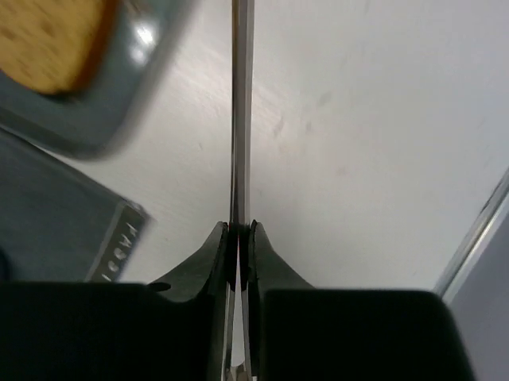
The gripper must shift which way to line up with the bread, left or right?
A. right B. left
B.
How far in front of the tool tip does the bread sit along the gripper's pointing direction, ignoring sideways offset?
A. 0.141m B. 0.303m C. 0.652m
A.
